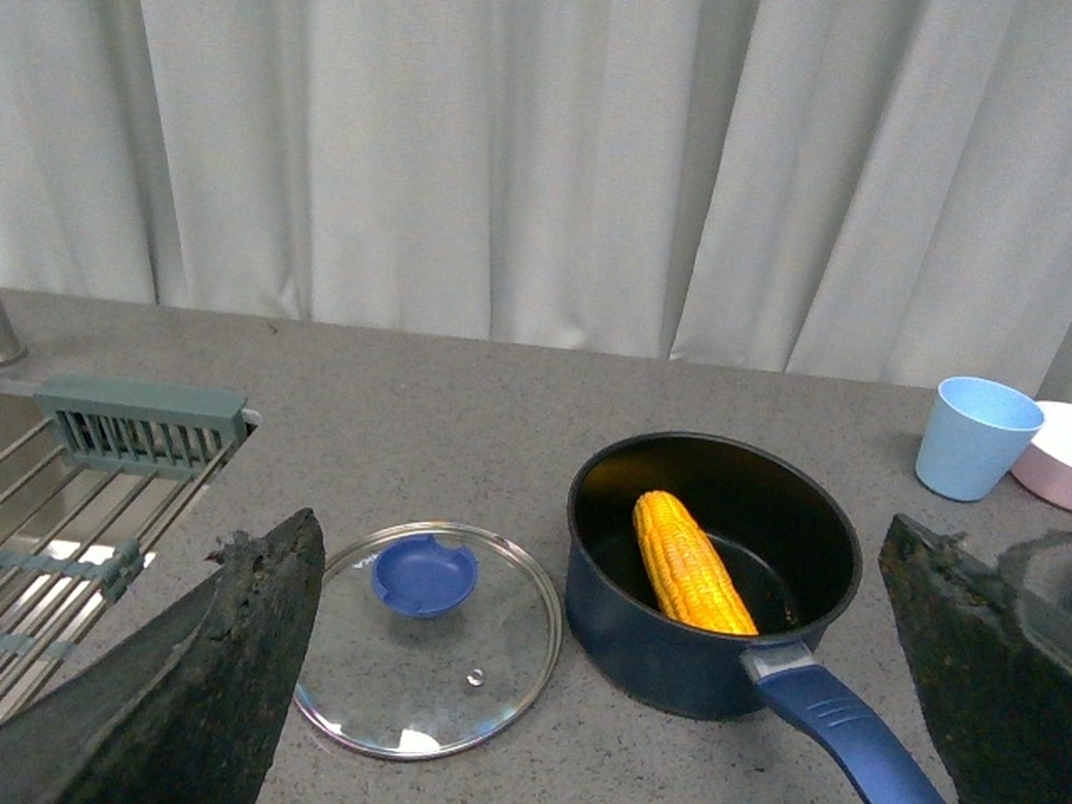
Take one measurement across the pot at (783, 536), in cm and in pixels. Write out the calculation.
True size ≈ 15.1 cm
Edge pixels: (723, 717), (823, 490)
Apparent size = √((823 − 723)² + (717 − 490)²) = 248 px
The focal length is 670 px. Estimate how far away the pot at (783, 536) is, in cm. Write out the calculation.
Distance from the camera = focal length × true size ÷ apparent size = 670 × 15.1 ÷ 248 = 40.8 cm
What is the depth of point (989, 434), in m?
0.509
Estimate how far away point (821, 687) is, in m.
0.300
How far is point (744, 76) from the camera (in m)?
0.547
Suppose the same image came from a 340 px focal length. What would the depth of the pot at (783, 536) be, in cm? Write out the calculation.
Distance from the camera = focal length × true size ÷ apparent size = 340 × 15.1 ÷ 248 = 20.7 cm
